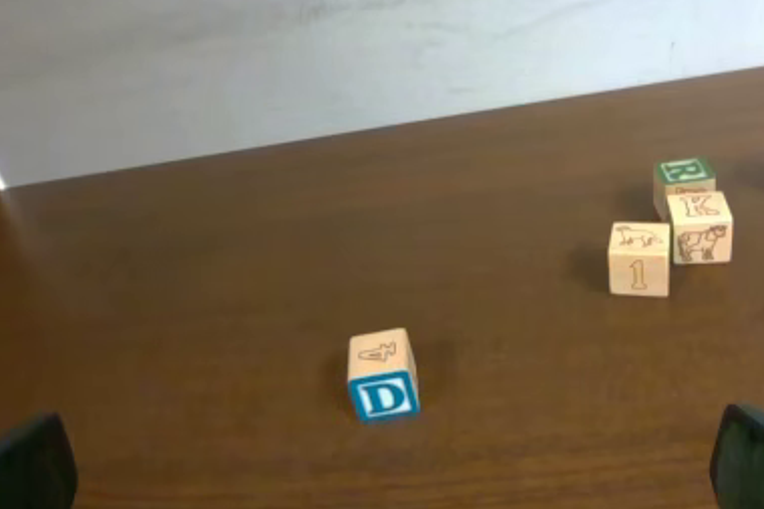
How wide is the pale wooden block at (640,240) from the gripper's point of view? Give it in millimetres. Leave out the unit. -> 30
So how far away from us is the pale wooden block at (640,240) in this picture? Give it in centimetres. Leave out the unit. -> 35.0
